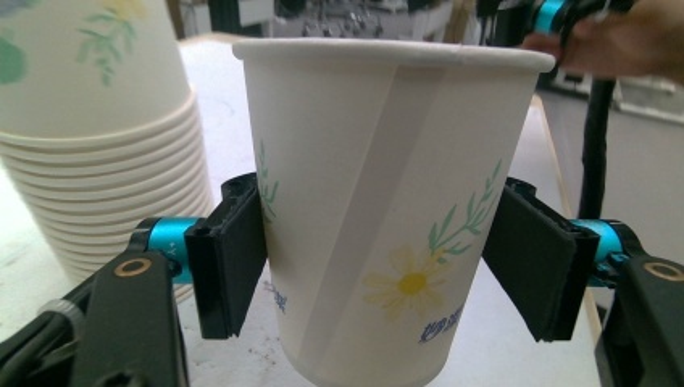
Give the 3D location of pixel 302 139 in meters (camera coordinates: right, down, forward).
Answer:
(-0.007, -0.010, 0.062)

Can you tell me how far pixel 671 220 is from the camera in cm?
118.9

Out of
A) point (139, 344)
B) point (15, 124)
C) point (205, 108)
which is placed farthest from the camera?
point (205, 108)

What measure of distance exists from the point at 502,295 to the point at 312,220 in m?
0.17

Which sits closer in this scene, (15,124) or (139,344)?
(139,344)

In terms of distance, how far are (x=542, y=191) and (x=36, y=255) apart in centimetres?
34.9

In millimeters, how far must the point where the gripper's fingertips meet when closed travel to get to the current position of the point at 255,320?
95

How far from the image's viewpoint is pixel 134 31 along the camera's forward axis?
111 millimetres

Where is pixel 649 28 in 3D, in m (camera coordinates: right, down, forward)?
(0.201, -0.108, 0.228)

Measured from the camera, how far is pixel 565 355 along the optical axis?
17.0cm

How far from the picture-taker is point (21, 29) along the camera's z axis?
9.6cm

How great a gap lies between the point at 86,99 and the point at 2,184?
0.20 metres

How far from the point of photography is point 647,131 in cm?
182.9

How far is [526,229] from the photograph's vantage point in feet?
0.25

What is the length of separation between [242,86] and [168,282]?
38.6cm

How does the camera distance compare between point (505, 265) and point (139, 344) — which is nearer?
point (139, 344)

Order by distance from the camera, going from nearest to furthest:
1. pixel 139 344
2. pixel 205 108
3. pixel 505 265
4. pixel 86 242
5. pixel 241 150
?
pixel 139 344 → pixel 505 265 → pixel 86 242 → pixel 241 150 → pixel 205 108

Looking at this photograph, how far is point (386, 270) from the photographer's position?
69 mm

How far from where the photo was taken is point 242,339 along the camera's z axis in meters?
0.16

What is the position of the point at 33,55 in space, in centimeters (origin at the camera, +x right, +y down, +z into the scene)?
(-8.8, -3.9, 9.9)

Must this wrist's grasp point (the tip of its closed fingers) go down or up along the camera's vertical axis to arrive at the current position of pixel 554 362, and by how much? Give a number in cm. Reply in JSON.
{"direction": "down", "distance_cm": 7.4}

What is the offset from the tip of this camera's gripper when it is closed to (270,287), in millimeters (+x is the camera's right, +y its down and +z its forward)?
(-48, 43, 73)

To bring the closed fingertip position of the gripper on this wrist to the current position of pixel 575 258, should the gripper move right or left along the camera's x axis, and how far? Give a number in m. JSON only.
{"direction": "right", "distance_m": 0.033}

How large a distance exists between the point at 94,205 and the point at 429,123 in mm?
128

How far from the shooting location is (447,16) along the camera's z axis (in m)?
2.90

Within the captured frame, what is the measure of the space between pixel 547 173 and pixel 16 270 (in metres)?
0.38

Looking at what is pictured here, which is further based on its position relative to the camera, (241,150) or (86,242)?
(241,150)
